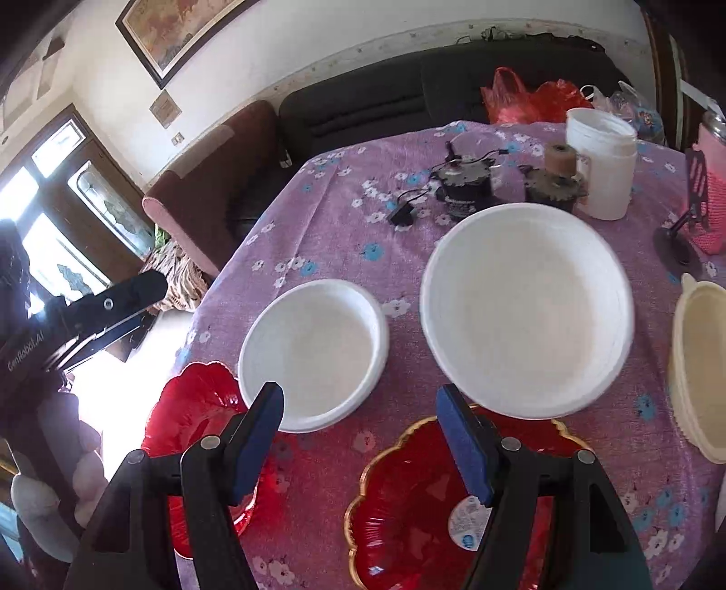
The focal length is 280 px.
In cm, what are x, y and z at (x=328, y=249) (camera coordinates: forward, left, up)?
(34.6, 3.8, 8.0)

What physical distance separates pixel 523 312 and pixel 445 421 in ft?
0.46

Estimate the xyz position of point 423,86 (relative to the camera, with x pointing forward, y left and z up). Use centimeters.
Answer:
(89.3, -28.4, 98.7)

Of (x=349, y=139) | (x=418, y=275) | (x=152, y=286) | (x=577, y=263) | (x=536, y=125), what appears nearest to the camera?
(x=152, y=286)

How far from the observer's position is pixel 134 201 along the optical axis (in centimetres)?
215.6

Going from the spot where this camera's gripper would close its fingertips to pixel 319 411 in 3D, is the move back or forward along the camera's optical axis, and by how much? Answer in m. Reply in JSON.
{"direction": "forward", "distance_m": 0.079}

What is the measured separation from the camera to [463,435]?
7.8 cm

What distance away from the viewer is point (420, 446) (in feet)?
0.54

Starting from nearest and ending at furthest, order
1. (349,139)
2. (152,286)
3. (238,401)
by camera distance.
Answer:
(152,286) → (238,401) → (349,139)

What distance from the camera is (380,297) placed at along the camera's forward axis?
0.27 meters

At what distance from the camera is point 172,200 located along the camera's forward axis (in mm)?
950

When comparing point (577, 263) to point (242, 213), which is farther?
point (242, 213)

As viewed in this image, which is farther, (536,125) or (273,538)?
(536,125)

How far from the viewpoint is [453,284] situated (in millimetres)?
186

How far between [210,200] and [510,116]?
1315mm

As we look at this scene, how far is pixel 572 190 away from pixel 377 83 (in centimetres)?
124.5

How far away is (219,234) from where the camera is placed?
48.40 inches

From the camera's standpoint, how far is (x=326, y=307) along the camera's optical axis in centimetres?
24.8

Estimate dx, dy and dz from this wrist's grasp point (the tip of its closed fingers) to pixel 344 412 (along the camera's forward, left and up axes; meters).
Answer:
(0.045, 0.010, -0.028)

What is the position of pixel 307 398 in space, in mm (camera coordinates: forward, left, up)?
(226, 43, -72)

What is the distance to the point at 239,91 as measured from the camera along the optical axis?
4.216ft

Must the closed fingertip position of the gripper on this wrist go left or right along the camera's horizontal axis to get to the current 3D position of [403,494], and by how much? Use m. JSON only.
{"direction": "right", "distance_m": 0.030}

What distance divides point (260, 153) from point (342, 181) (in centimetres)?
123.3

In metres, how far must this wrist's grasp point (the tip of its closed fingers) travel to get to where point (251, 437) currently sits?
0.06

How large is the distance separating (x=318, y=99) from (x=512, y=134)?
1204 mm

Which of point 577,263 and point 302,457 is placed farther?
point 302,457

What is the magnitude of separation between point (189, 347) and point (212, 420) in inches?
5.17
